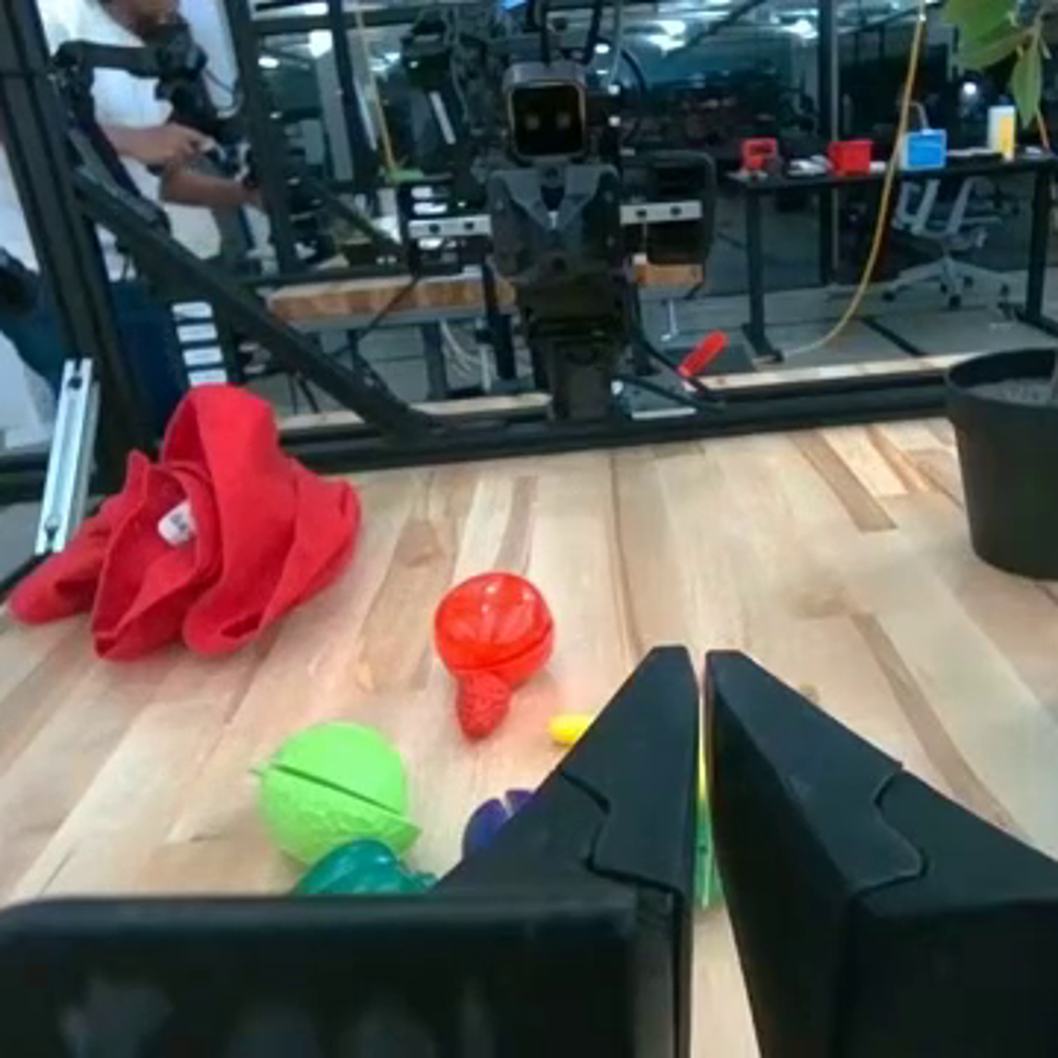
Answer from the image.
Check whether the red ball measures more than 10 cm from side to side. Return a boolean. false
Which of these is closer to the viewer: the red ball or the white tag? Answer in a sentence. The nearer one is the red ball.
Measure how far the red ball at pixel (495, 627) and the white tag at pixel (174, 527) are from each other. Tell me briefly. Best guess: 19.1 cm.
